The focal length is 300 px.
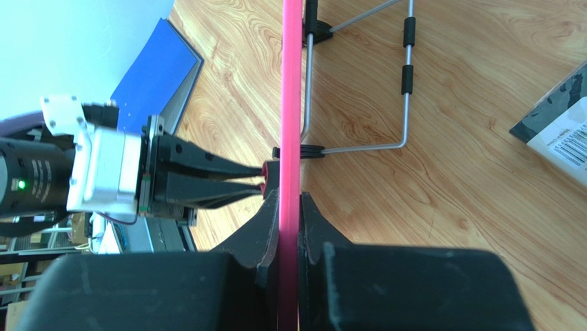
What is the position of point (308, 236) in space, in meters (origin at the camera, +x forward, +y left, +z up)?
(0.090, -0.006, -0.022)

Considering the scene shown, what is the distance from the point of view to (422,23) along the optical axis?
0.284 metres

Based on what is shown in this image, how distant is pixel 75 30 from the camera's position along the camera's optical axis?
2.453 feet

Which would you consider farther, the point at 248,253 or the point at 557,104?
the point at 557,104

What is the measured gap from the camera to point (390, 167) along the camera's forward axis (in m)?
0.293

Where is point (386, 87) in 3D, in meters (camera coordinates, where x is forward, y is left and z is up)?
(0.304, -0.099, 0.077)

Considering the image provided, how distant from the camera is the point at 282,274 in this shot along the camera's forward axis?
90 millimetres

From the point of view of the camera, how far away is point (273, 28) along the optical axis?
1.484ft

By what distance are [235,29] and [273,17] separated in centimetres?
10.6

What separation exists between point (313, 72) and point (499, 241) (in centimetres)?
26.9

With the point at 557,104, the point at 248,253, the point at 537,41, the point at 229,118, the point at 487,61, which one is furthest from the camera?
the point at 229,118

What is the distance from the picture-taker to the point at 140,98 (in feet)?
2.362

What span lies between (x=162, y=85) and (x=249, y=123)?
1.040 ft

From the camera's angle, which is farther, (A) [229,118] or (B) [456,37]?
(A) [229,118]

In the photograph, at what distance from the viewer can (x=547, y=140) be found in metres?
0.194

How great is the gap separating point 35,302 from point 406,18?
0.343 metres

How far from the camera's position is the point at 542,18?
8.63 inches

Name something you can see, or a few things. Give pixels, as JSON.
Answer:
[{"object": "grey wire stand", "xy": [406, 83]}]
